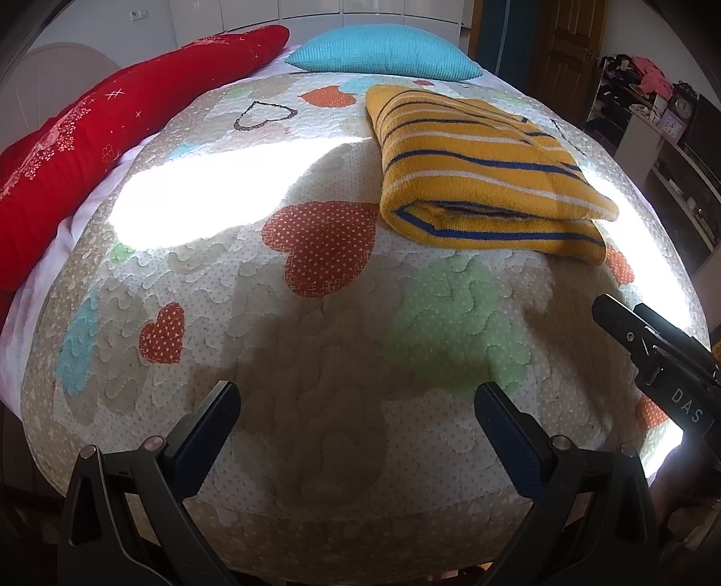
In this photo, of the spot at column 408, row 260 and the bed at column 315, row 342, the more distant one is the spot at column 408, row 260.
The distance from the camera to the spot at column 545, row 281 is 17 cm.
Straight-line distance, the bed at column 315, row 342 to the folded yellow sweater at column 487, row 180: 14 cm.
